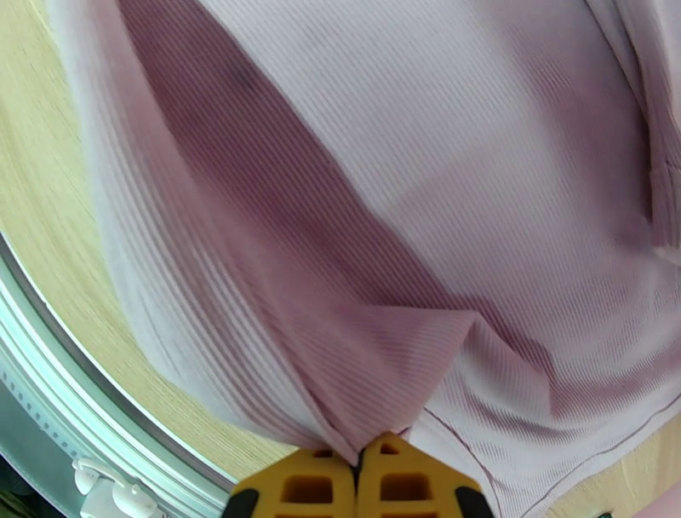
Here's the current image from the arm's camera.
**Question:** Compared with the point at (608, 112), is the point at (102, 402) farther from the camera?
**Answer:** Yes

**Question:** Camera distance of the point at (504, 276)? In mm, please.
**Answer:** Approx. 111 millimetres

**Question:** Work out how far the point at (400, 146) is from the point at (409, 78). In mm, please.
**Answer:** Approx. 20 millimetres

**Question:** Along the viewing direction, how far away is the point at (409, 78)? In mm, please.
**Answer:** Approx. 87 millimetres

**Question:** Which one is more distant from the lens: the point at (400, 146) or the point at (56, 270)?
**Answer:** The point at (56, 270)

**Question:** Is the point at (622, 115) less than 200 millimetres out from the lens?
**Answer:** Yes

